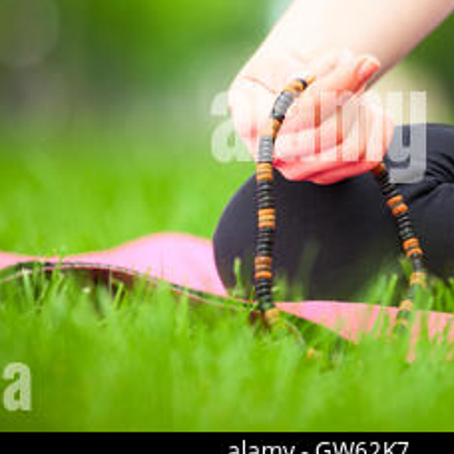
Operator: Work out how far the mala bead necklace is from the camera's viewpoint. I need it in centimetres. Roughly is fine. Format: JSON
Robot: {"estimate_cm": 81}
Operator: Find the distance between the surface at [307, 100] and the camera. I need it in centimetres. Roughly is fine. Format: JSON
Robot: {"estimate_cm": 77}
Operator: How far apart, point to point, are the mala bead necklace located at [269, 216] and the surface at [273, 58] (centimetres)? Roughly is fine. Format: JSON
Robot: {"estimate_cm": 11}
Operator: What's the range from the camera to the surface at [273, 58] (centimetres)? Roughly is fine. Format: JSON
Robot: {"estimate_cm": 86}
Operator: What distance is the surface at [317, 265] from the camera at (centimetres)? Roughly is fine. Format: JSON
Robot: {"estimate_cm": 89}
Operator: Would you say the surface at [299, 18] sits under 40 cm away from the camera? Format: JSON
Robot: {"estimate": false}
Operator: Tell me the distance between the surface at [317, 265] and the surface at [299, 18]. I need it in centimetres. Roughly is fine. Format: JSON
Robot: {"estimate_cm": 16}
